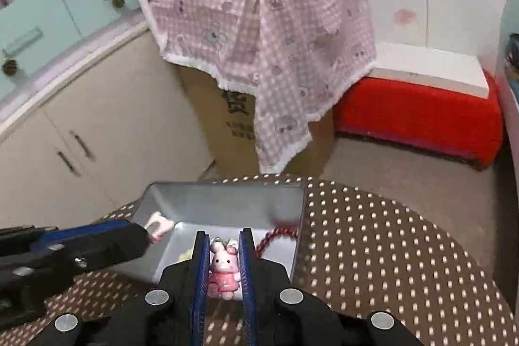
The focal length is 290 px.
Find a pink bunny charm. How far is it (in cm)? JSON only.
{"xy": [225, 271], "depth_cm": 11.6}
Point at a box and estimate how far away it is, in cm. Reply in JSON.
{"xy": [225, 113], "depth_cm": 106.3}
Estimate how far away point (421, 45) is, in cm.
102.6
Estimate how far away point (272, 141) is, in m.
0.780
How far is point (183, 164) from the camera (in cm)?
121.2
